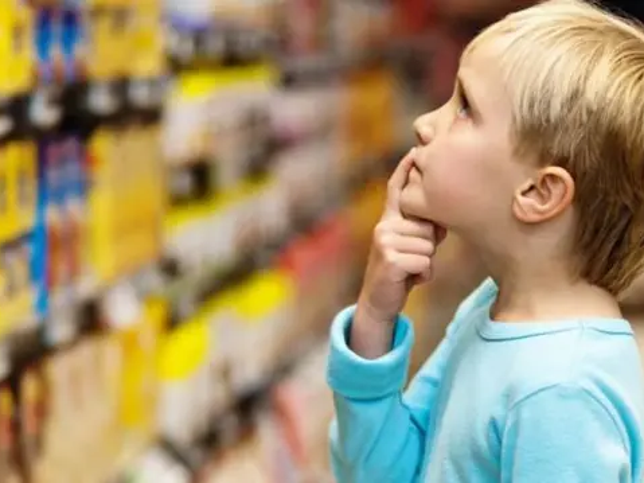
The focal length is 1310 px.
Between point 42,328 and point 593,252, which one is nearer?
point 593,252

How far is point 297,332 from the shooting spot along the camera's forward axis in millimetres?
3982

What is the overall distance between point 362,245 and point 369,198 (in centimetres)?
20

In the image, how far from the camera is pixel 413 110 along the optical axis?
5.73 metres

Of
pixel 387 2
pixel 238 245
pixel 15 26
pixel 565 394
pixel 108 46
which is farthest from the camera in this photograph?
pixel 387 2

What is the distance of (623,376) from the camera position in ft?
4.44

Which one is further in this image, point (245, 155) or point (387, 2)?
point (387, 2)

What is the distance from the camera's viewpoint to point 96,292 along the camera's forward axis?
8.28 ft

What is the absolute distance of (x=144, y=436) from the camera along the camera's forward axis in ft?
9.24

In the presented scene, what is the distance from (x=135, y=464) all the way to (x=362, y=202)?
2.32m

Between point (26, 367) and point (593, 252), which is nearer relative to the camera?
point (593, 252)

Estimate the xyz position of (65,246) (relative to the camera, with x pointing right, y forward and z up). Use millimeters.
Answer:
(-462, 2358, -10)

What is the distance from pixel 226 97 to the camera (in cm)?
324

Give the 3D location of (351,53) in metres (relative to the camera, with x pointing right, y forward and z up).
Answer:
(0.11, 4.79, 0.69)

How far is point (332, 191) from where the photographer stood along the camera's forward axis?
4582 mm

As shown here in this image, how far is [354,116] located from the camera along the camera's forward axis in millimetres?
4907

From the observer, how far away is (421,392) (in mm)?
1562

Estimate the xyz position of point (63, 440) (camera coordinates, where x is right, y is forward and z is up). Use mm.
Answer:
(-473, 2399, -364)

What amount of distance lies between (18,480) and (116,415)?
45cm

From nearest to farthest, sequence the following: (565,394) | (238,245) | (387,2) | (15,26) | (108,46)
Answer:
(565,394) < (15,26) < (108,46) < (238,245) < (387,2)

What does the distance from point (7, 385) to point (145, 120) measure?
78cm

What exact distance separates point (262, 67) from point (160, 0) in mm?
885

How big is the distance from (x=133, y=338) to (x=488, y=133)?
1.47m
